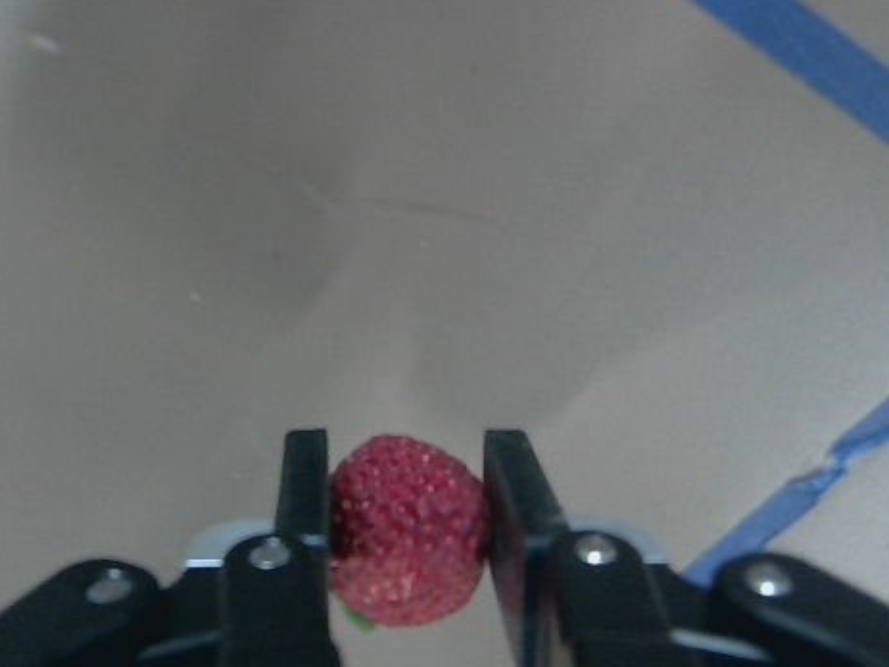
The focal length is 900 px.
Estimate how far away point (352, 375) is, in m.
0.191
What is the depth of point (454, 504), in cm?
14.3
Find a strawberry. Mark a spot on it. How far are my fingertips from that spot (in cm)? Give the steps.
Where the fingertips would meet: pixel (407, 483), depth ≈ 15.9 cm
Strawberry: pixel (411, 516), depth ≈ 14.0 cm
Ahead = object depth − fingertip depth = 14.0 − 15.9 = -1.9 cm
Right of the fingertips ≈ -0.1 cm
Down from the fingertips ≈ 0.0 cm
Straight-line distance = √(ahead² + right² + down²) = √((-1.9)² + (-0.1)² + 0.0²) = 1.9 cm
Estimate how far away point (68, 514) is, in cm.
21.9
